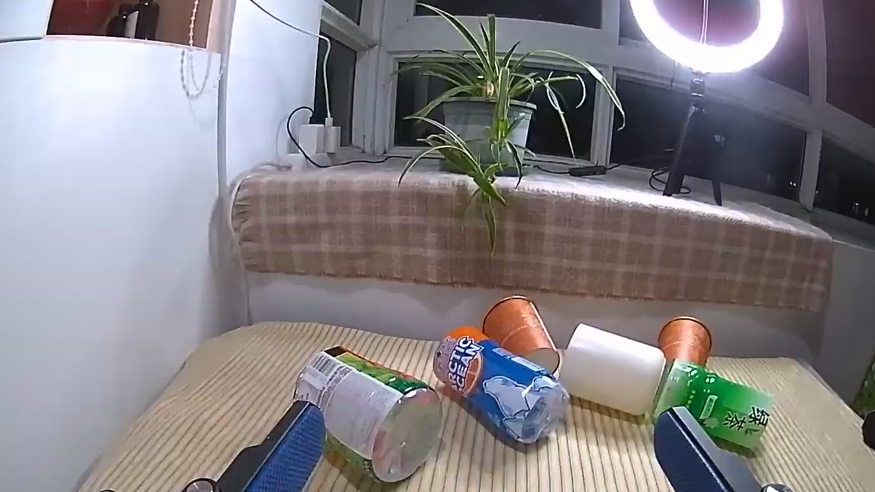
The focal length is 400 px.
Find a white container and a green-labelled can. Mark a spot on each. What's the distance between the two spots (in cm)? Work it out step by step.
White container: at (605, 369), depth ~ 36.5 cm
Green-labelled can: at (382, 418), depth ~ 24.8 cm
Gap across the image ~ 18.2 cm
Depth gap = 36.5 - 24.8 = 11.7 cm
Straight-line distance = sqrt(gap across the image**2 + depth gap**2) = sqrt(18.2**2 + 11.7**2) = 21.6 cm
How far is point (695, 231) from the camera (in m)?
0.472
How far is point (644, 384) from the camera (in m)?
0.350
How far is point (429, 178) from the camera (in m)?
0.479
